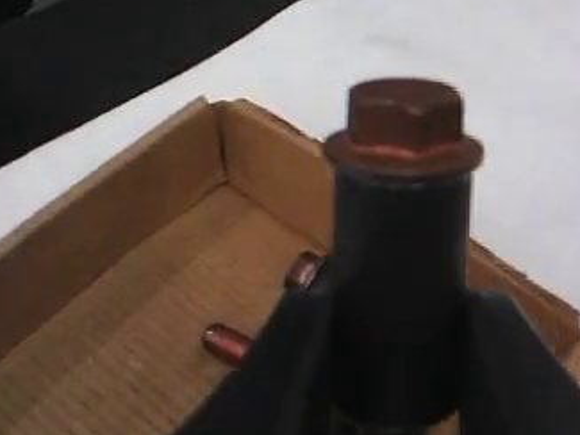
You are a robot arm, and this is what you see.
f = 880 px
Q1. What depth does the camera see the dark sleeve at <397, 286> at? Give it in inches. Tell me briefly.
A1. Seen from the camera, the dark sleeve at <397, 286> lies at a depth of 4.2 in.

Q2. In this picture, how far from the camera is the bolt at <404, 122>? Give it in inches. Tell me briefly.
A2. The bolt at <404, 122> sits 4.0 in from the camera.

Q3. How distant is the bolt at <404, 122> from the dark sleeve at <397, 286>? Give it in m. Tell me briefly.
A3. The dark sleeve at <397, 286> and the bolt at <404, 122> sit about 0.020 m from each other.

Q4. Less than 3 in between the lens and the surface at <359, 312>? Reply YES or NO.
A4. NO

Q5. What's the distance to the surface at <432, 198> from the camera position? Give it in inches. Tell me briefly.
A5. The camera sees the surface at <432, 198> at a depth of 4.1 in.

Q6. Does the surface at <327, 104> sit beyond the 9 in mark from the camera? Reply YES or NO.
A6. YES

